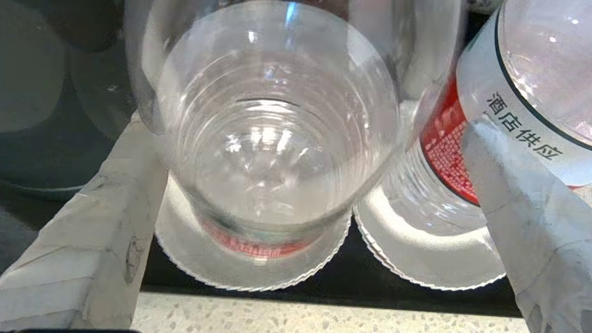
- Camera-to-spot at [305, 299] range? Answer in millimeters. Leave out the unit.
= 193
- Estimate the distance between the camera and the spot at [183, 233]. Answer in millimeters. Leave out the unit.
= 192
- From this vantage point, how far off is the spot at [316, 312]? Answer in millimeters. Leave out the unit.
= 197
- I want to know how far the spot at [429, 260] is from the camera. Answer in millimeters. Leave out the unit.
= 206
- Taking depth into account, what's the distance between the spot at [366, 309] and the spot at [183, 233]? Answer in millimeters. Leave out the unit.
= 97
- the depth at the spot at [223, 313]? Answer in millimeters. Leave out the unit.
= 192
- Is the spot at [148, 322] less than 300mm away from where the picture was taken? Reply YES or NO.
= YES
